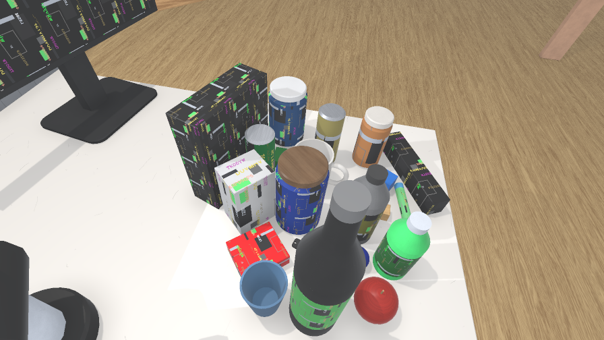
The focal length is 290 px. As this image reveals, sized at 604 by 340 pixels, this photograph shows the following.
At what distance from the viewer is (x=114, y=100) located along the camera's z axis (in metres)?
0.729

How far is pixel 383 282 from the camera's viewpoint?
1.409 ft

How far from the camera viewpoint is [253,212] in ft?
1.623

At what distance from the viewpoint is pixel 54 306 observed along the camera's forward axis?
1.307ft

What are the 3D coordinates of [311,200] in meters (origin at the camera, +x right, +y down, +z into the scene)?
(0.014, 0.047, 0.450)

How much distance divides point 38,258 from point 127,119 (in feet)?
1.124

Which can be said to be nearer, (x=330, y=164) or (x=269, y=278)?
(x=269, y=278)

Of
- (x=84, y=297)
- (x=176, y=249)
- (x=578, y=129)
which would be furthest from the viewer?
(x=578, y=129)

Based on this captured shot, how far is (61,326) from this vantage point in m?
0.376

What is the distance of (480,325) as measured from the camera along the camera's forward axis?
3.350 ft

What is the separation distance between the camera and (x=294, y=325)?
432 mm

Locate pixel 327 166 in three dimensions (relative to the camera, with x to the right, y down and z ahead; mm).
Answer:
(38, -5, 441)

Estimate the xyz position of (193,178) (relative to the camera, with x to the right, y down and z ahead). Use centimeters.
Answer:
(-19.2, 1.5, 51.9)

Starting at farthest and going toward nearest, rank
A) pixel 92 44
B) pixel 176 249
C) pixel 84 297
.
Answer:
pixel 92 44
pixel 176 249
pixel 84 297

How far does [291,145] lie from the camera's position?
0.670 m

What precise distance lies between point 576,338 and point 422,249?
3.584 feet

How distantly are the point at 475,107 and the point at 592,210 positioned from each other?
0.812 m

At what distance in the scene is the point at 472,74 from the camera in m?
2.150

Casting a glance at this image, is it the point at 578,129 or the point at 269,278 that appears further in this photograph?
the point at 578,129

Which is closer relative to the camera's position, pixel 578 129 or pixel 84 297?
pixel 84 297

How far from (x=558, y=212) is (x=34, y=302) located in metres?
1.836

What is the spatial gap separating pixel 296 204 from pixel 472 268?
104.0 centimetres

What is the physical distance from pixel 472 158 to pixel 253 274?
4.996ft
